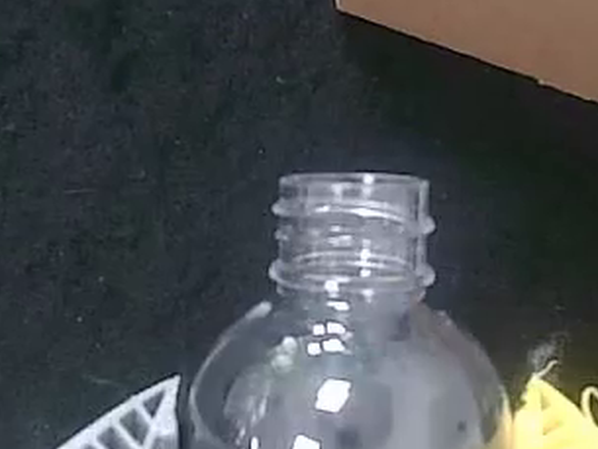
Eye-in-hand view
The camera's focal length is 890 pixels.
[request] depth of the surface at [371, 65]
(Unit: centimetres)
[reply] 21.3 cm
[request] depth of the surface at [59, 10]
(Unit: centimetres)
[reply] 21.9 cm
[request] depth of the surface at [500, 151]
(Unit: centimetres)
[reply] 20.7 cm
